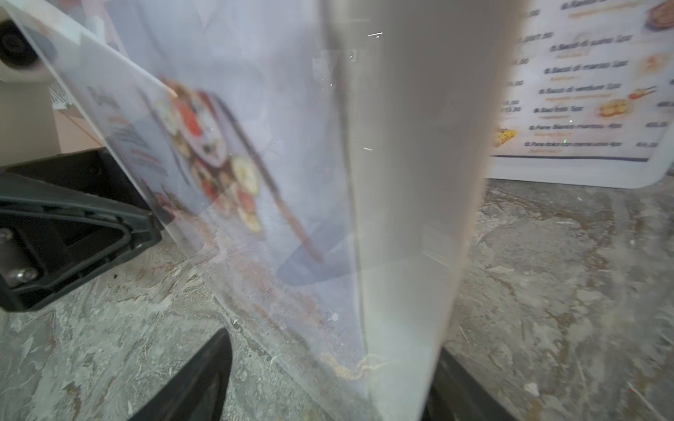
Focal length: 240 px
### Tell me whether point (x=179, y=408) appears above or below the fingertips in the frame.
below

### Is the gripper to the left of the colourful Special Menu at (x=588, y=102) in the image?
yes

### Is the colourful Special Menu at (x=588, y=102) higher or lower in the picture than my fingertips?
higher

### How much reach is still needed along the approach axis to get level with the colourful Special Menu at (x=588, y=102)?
11.2 centimetres

